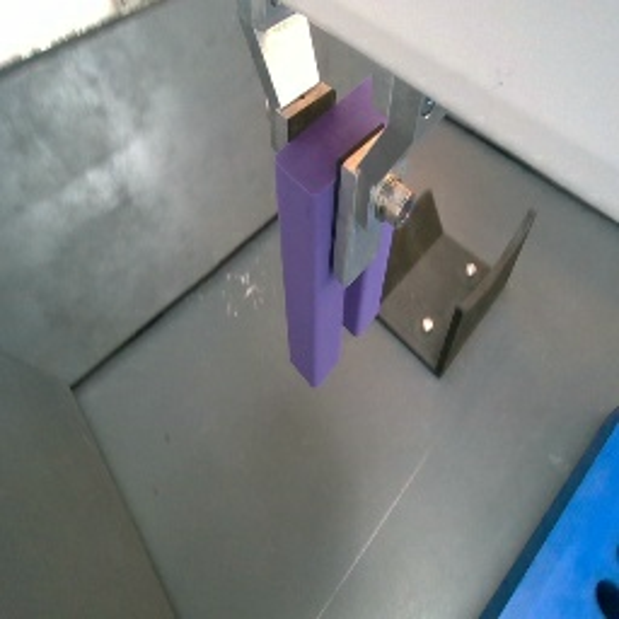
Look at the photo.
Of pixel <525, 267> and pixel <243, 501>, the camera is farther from pixel <525, 267>.
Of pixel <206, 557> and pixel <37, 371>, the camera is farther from pixel <37, 371>.
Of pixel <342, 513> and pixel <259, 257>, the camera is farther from pixel <259, 257>.
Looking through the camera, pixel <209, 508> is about 29.5 cm away.
